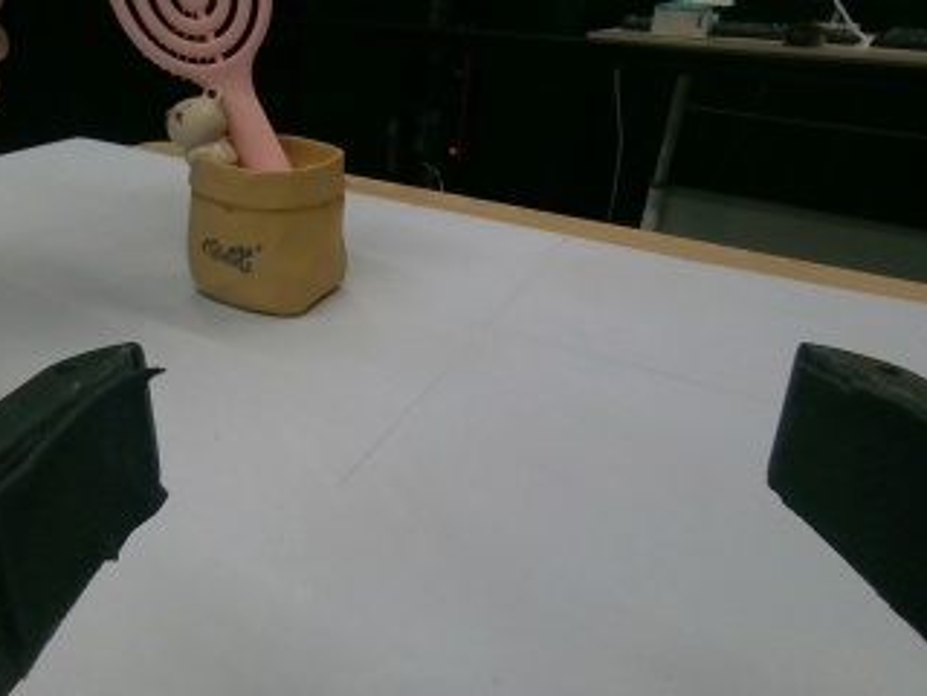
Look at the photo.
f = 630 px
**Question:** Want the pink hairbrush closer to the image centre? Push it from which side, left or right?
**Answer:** left

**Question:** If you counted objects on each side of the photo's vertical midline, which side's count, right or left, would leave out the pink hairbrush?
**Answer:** right

